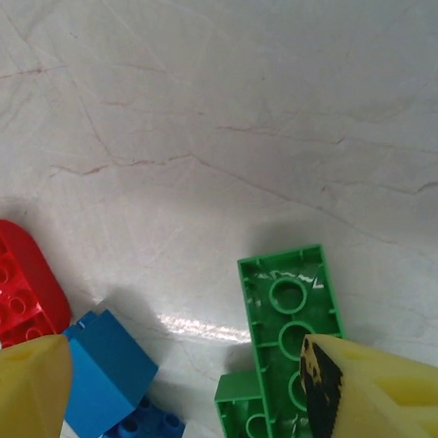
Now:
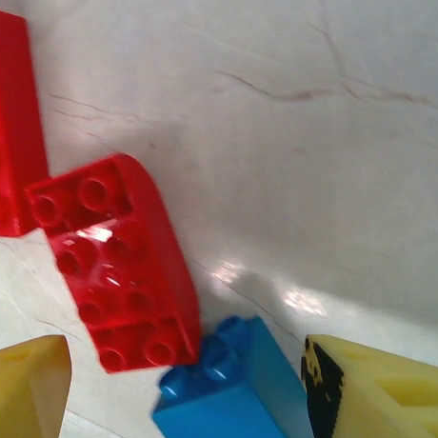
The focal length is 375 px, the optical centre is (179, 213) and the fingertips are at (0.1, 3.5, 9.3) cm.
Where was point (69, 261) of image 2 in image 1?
out of view
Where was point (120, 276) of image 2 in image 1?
[5, 292]
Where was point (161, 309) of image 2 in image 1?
[32, 309]
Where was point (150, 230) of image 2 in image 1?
[19, 261]
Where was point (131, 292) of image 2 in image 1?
[13, 301]
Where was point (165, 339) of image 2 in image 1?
[36, 326]
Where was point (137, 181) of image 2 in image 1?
[10, 233]
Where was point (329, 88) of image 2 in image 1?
[107, 164]
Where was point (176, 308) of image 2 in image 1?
[41, 305]
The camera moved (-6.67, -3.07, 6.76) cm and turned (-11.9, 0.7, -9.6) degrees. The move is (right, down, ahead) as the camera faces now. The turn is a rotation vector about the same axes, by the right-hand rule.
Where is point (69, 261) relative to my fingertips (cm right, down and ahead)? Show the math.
Match in image 1: out of view, so can't triangulate
Depth ≈ 10.8 cm
Right of the camera = (x − centre x) × depth / focal length = (69 − 179) × 10.8 / 375 = -3.2 cm
Down from the camera = (y − centre y) × depth / focal length = (261 − 213) × 10.8 / 375 = 1.4 cm
Offset = (right, down, depth) − fingertips = (-3.2, 1.4, 10.8) − (0.1, 3.5, 9.3) = (-3.3, -2.1, 1.5) cm
Between the fingers? no
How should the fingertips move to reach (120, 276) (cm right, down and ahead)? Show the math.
Match in image 1: (5, 292)
Lens distortion: small
Without the rotation = (5, 292) rotated by (11.9, -0.7, 9.6) degrees = (-2, 184)
Parallax in x = -2 − 120 = -122 px
Pixels from centre = -2 − 179 = -181 px
Depth = (focal length × move right − pixels from centre × move ahead) / parallax = (375 × (-6.67) − (-181) × 6.76) / (-122) = (-2501.25 − (-1223.56)) / (-122) = -1277.69 / (-122) = 10.5 cm
Right of the camera = (x − centre x) × depth / focal length = (120 − 179) × 10.5 / 375 = -1.7 cm
Down from the camera = (y − centre y) × depth / focal length = (276 − 213) × 10.5 / 375 = 1.8 cm
Offset = (right, down, depth) − fingertips = (-1.7, 1.8, 10.5) − (0.1, 3.5, 9.3) = (-1.8, -1.7, 1.2) cm
Between the fingers? no
